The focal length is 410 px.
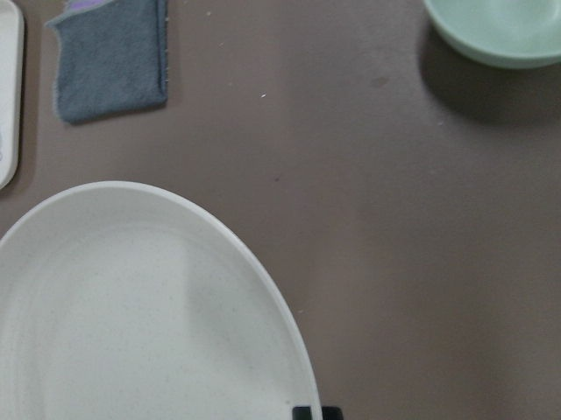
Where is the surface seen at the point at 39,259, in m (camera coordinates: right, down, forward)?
(-0.123, 0.026, 0.205)

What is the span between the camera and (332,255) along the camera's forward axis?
316mm

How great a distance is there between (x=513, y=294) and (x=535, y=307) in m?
0.015

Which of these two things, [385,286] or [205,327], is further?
[385,286]

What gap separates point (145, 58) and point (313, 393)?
33.7 centimetres

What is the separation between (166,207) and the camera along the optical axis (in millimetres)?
191

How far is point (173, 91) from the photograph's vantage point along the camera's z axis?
37.9 cm

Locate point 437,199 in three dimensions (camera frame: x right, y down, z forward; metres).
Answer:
(0.114, -0.007, 0.297)

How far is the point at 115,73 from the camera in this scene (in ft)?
1.288

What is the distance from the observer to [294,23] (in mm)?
349

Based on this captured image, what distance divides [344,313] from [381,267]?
1.78 inches

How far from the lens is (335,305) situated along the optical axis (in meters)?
0.311

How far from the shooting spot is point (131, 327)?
0.644 ft

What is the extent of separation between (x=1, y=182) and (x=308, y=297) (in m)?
0.342

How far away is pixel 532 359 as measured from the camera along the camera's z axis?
0.267 metres

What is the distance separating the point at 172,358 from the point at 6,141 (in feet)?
1.200

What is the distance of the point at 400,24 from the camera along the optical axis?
1.051 ft

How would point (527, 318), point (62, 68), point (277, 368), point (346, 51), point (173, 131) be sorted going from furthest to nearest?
point (62, 68)
point (173, 131)
point (346, 51)
point (527, 318)
point (277, 368)

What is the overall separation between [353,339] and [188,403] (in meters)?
0.154

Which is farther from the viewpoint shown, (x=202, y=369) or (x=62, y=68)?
(x=62, y=68)

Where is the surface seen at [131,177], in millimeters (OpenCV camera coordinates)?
(-141, -30, 383)

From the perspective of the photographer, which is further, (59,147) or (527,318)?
(59,147)

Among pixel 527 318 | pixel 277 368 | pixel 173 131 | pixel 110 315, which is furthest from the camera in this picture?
pixel 173 131
